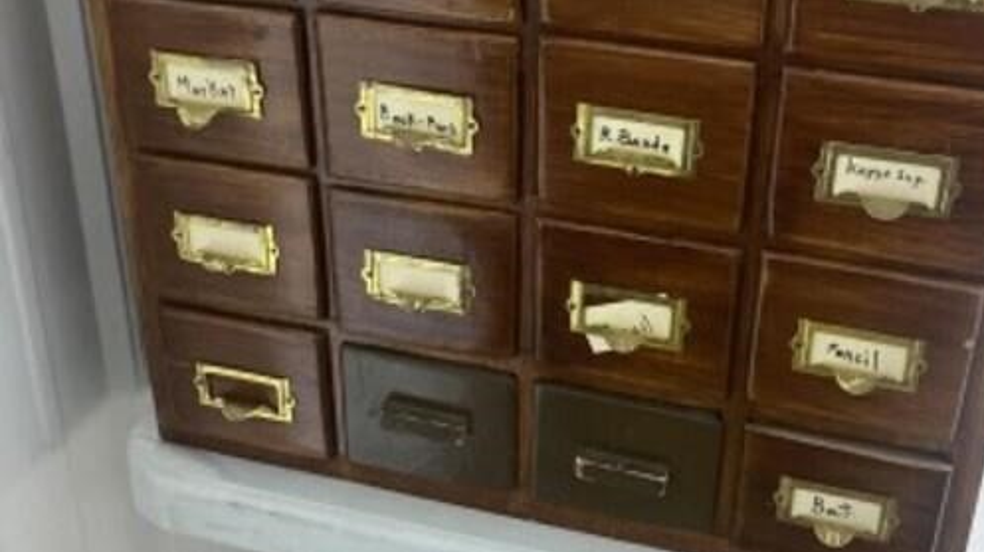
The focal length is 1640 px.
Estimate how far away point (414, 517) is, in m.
1.049
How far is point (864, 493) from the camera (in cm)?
96.0
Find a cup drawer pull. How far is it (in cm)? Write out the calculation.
Position in the image: (244, 394)
Edges: (195, 380), (295, 408)
Span in the image = √((295 - 195)² + (408 - 380)²) = 104 px
True span ≈ 6.8 cm
Depth = focal length · true span / span in the image = 1640 · 6.8 / 104 = 107.2 cm
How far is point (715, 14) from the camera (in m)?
0.858
